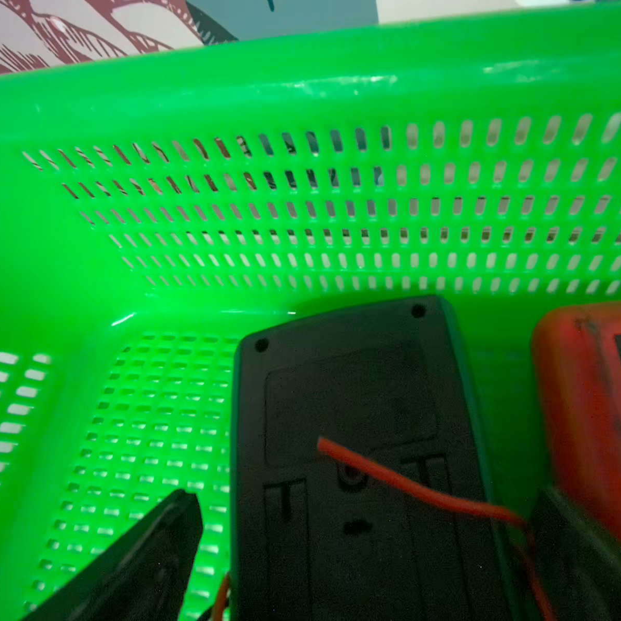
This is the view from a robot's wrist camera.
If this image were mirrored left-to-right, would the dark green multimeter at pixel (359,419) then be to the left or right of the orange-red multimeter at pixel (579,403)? Right
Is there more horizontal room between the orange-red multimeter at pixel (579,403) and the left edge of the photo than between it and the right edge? Yes
